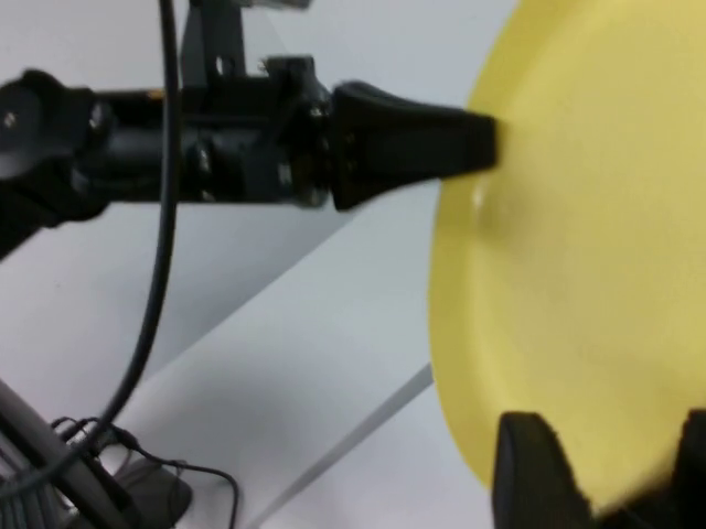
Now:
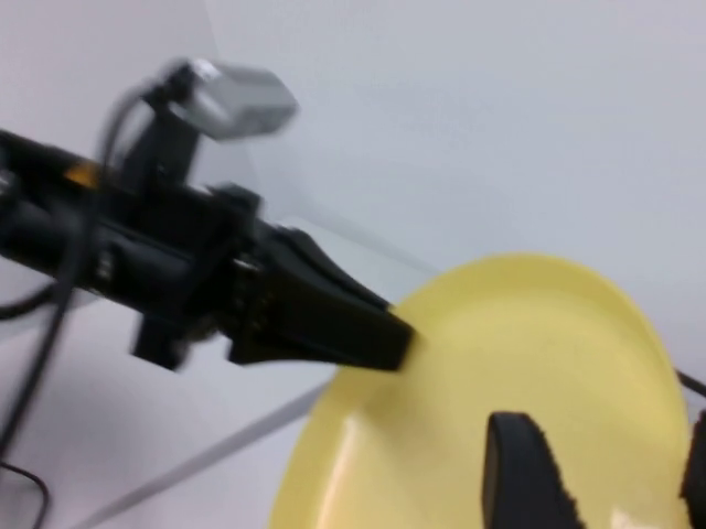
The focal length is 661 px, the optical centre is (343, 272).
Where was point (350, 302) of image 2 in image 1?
moved
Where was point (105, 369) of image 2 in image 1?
[261, 367]
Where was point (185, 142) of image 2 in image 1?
moved
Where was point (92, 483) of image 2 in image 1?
[271, 467]
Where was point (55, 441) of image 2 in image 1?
[232, 438]
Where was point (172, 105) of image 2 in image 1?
moved
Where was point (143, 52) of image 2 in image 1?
hidden
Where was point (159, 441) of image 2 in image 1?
[323, 418]
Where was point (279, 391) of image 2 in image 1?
[425, 349]
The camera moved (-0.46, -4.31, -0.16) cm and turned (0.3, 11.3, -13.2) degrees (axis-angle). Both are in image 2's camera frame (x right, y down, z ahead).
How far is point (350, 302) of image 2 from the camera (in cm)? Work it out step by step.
Match in image 1: it moved, so can't triangulate
Estimated depth ≈ 28.3 cm
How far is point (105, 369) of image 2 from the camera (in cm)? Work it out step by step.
Match in image 1: (261, 367)
Lens distortion: small
With the camera's turn undone = (261, 367) rotated by (-0.3, -11.3, 13.2) degrees = (103, 337)
Parallax in y = 337 - 369 = -32 px
Pixels from centre = 337 - 272 = 65 px
Depth = (focal length × move down - pixels from centre × move ahead) / parallax = (661 × (-4.31) - 65 × (-0.16)) / (-32) = (-2848.91 - (-10.4)) / (-32) = -2838.51 / (-32) = 88.7 cm
